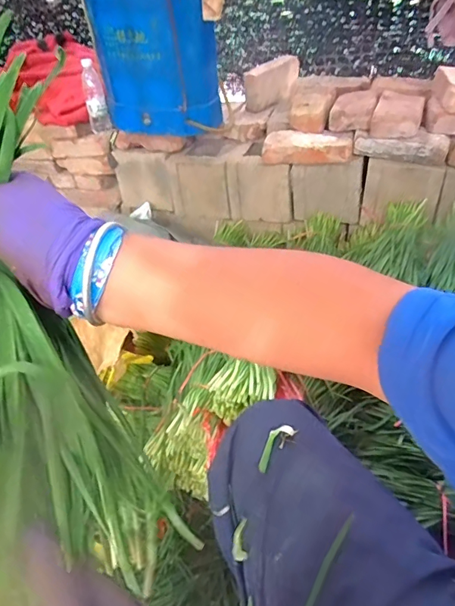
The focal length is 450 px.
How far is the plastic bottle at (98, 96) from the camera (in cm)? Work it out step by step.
Opposite edges: (86, 58), (102, 132)
Real size ≈ 25.1 cm
Size in pixels = √((102 − 86)² + (132 − 58)²) = 76 px
Depth = focal length × real size / size in pixels = 450 × 25.1 / 76 = 148.6 cm
